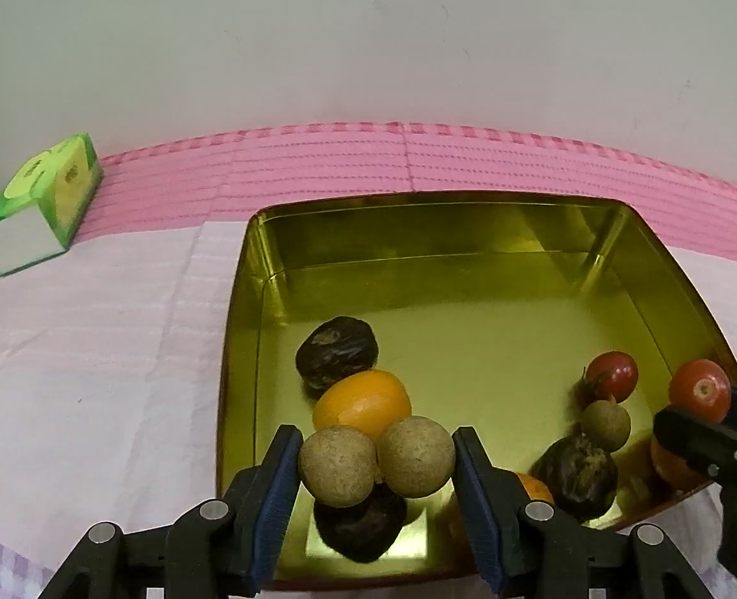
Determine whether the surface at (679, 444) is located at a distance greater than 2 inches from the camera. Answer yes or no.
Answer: yes
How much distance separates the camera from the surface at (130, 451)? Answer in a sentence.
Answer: The distance from the camera to the surface at (130, 451) comes out to 6.3 inches.
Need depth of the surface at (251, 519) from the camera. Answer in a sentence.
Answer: The picture puts the surface at (251, 519) at a depth of 2.8 inches.
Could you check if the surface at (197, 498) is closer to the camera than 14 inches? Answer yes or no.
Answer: yes
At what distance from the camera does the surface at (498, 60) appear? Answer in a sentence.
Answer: The surface at (498, 60) has a depth from the camera of 12.5 inches.
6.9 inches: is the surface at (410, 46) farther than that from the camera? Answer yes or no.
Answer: yes
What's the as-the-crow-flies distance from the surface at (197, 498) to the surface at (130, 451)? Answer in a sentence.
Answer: Measured point to point, the surface at (197, 498) and the surface at (130, 451) are 1.8 inches apart.
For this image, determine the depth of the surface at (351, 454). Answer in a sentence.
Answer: In camera coordinates, the surface at (351, 454) has a depth of 4.0 inches.
